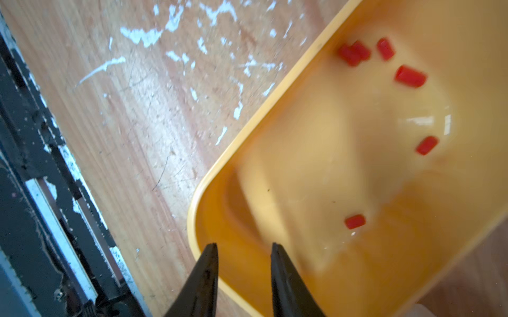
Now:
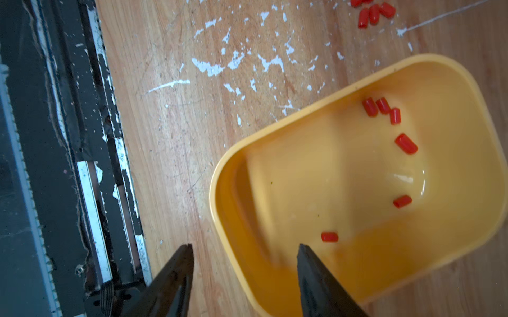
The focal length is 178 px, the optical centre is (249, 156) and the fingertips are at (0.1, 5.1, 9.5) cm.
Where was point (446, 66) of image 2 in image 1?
out of view
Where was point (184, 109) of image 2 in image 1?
[126, 95]
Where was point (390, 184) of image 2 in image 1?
[405, 131]
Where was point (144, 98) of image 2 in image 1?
[77, 91]
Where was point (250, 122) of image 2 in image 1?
[208, 94]
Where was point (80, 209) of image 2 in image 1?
[42, 232]
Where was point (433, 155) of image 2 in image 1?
[448, 76]
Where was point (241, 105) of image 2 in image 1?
[193, 75]
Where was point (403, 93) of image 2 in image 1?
[387, 16]
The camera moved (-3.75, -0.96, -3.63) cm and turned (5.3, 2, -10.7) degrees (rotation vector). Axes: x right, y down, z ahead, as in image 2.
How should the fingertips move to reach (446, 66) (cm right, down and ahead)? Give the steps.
Match in image 1: out of view, so can't triangulate
Depth by eye: about 15.8 cm
Right of the camera: about 17.5 cm
Down from the camera: about -7.4 cm
From the fingertips = (right, down, depth) - fingertips = (17.5, -7.4, 15.8) - (0.1, 5.1, 9.5) = (17.4, -12.5, 6.3) cm
Between the fingers? no
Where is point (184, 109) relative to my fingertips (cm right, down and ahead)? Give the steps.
Match in image 1: (126, 95)
Lens distortion: small
Without the rotation = (126, 95) rotated by (-5.3, -2, 10.7) degrees = (133, 90)
Disparity in x = 133 - 184 = -51 px
Pixels from centre = 133 - 249 = -116 px
Depth = (focal length * move right - pixels from centre * move ahead) / disparity = (178 * (-3.75) - (-116) * (-3.63)) / (-51) = (-667.5 - 421.08) / (-51) = -1088.58 / (-51) = 21.3 cm
Right of the camera: about -7.8 cm
Down from the camera: about -5.2 cm
From the fingertips = (right, down, depth) - fingertips = (-7.8, -5.2, 21.3) - (0.1, 5.1, 9.5) = (-7.9, -10.3, 11.8) cm
Between the fingers? no
